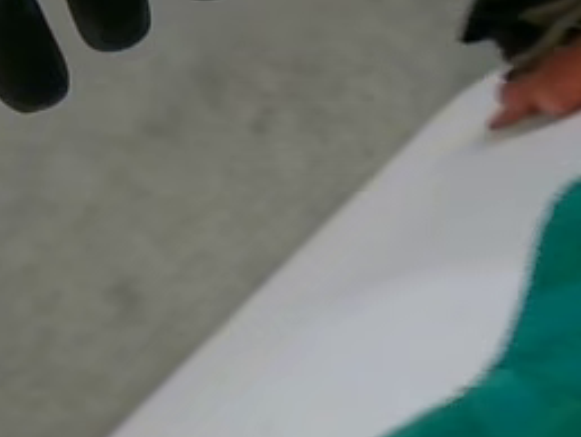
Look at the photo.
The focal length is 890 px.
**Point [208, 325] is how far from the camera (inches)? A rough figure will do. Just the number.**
29

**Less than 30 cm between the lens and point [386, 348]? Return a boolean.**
False

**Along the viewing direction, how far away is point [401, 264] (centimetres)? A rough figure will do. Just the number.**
55

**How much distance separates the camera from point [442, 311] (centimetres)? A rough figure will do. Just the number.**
43

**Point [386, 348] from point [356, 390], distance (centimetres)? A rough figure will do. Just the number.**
3

